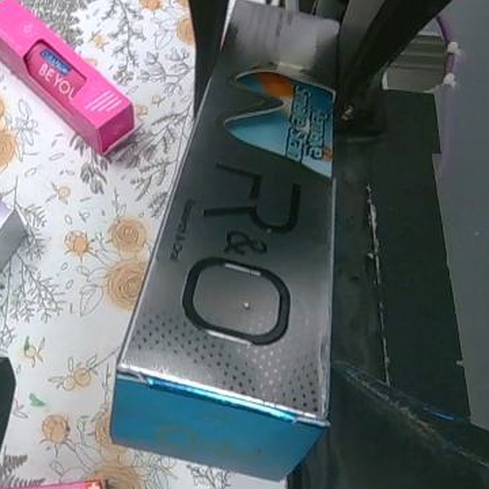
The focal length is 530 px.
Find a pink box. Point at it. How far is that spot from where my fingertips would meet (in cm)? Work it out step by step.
Where the fingertips would meet: pixel (166, 372), depth ≈ 14.9 cm
Pink box: pixel (29, 48), depth ≈ 43.3 cm
Forward = object depth − fingertip depth = 43.3 − 14.9 = 28.4 cm
Right of the fingertips ≈ -11.5 cm
Down from the fingertips ≈ -23.0 cm
Total distance = √(forward² + right² + down²) = √(28.4² + (-11.5)² + (-23.0)²) = 38.3 cm
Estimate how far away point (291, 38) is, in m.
0.205
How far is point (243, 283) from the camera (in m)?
0.133
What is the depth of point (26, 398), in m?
0.364
